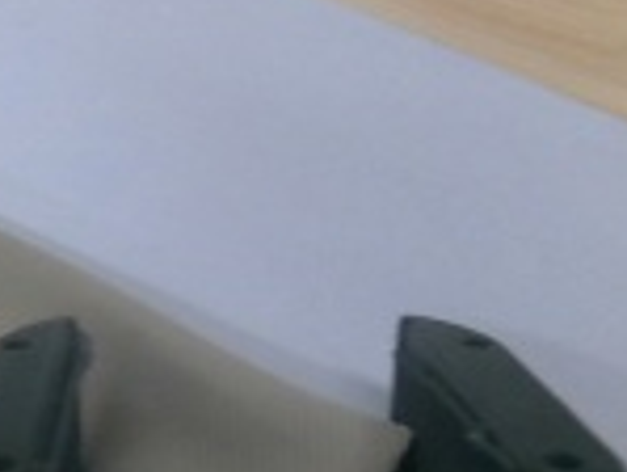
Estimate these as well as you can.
[request] Does the spot at (x=448, y=427) appear deeper in the image than the spot at (x=557, y=335)?
[reply] no
[request] Does the spot at (x=157, y=364) appear deeper in the image than the spot at (x=183, y=6)?
[reply] no
[request] Does the spot at (x=309, y=31) appear deeper in the image than the spot at (x=448, y=18)?
[reply] no
[request] Distance of the spot at (x=191, y=124) from the lens?
[reply] 13.8cm
